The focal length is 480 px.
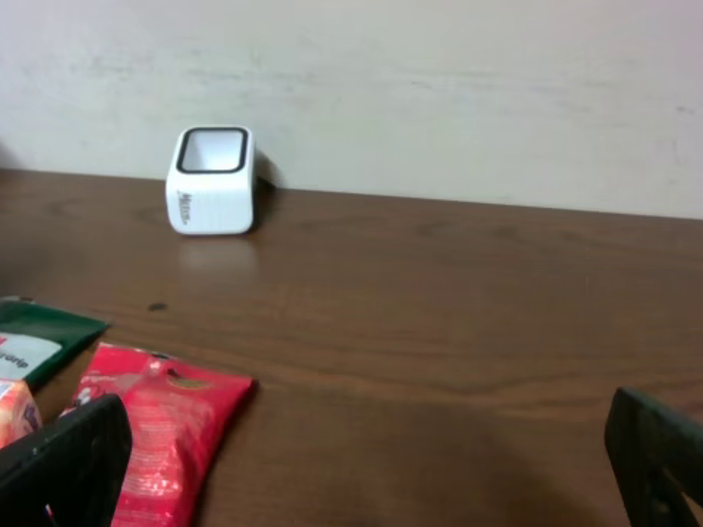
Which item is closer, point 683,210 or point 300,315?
point 300,315

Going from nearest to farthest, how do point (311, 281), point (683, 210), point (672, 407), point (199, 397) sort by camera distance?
1. point (199, 397)
2. point (672, 407)
3. point (311, 281)
4. point (683, 210)

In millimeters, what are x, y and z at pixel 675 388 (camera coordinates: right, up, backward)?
(228, -88, -327)

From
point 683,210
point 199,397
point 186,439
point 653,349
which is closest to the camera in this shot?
point 186,439

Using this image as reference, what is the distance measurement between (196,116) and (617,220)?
53.2 centimetres

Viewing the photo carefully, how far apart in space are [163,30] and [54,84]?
6.86 inches

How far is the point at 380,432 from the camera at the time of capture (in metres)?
0.29

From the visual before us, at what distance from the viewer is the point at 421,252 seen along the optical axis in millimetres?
489

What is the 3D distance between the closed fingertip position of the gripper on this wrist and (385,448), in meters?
0.21

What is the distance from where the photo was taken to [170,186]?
1.594ft

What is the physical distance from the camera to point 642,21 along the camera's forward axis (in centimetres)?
47.7

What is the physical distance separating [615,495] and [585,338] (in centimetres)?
14.0

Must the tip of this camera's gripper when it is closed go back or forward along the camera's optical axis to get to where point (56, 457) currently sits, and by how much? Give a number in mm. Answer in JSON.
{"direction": "back", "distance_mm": 22}

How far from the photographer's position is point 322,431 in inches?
11.67

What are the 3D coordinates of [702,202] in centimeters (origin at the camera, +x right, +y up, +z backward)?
(42.1, 7.3, -55.6)

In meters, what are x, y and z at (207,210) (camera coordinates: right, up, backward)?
(-0.149, 0.055, -0.495)

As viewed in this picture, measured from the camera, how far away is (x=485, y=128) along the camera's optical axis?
1.816 feet

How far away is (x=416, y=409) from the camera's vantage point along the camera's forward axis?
31.2 centimetres

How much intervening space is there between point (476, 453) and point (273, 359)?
0.510 feet

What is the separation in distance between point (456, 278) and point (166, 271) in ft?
0.90

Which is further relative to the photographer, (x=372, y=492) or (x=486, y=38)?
(x=486, y=38)

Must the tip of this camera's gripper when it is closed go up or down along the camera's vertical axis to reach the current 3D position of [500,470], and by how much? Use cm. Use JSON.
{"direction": "down", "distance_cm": 8.5}

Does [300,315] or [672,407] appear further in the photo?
[300,315]

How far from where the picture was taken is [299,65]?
0.55 meters

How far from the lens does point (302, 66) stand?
551 mm

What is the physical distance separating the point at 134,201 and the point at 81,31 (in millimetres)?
211

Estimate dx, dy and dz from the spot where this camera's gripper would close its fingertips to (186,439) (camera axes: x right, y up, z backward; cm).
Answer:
(-8.9, -5.9, -15.9)
